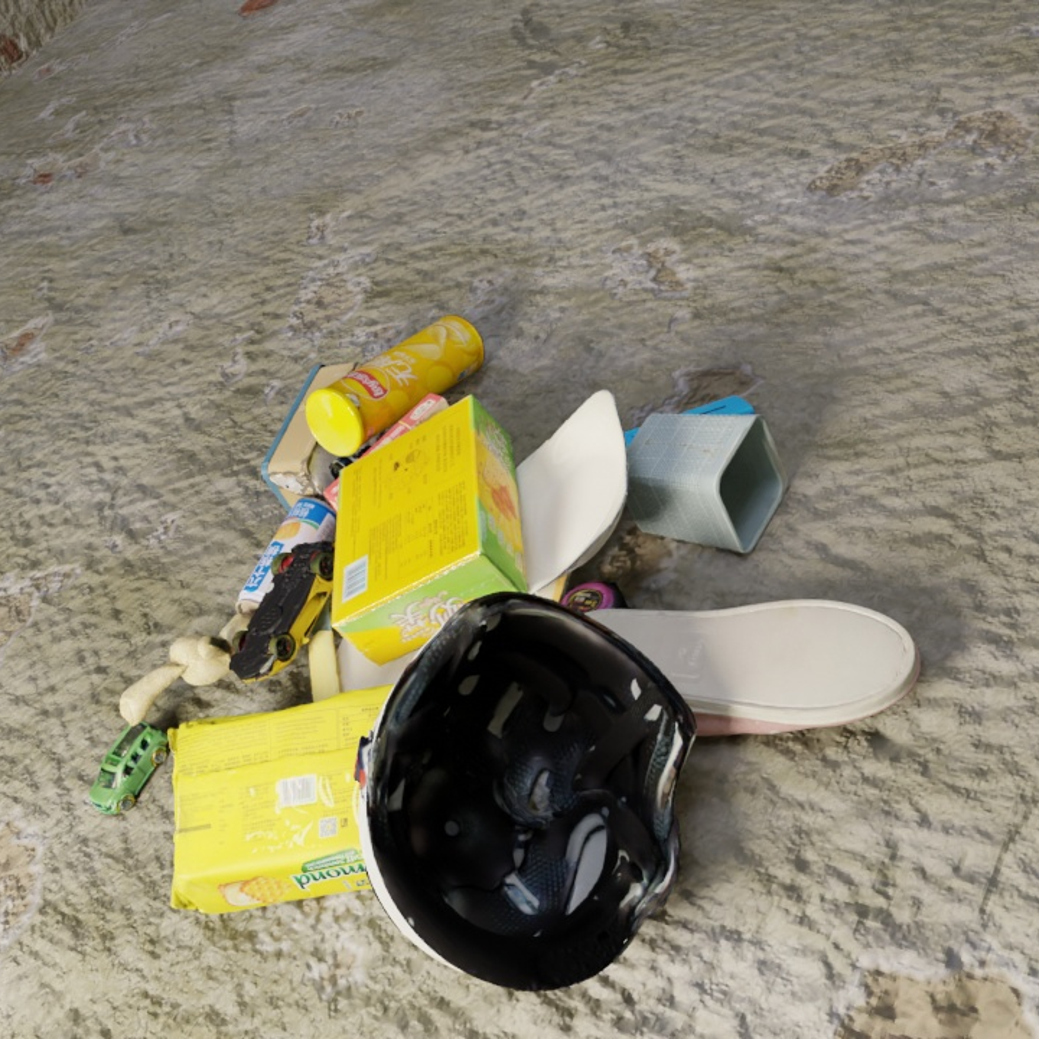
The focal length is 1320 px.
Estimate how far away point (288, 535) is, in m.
1.272
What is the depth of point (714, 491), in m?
1.080
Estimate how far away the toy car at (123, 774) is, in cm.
121.1
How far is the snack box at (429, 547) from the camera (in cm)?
116.6
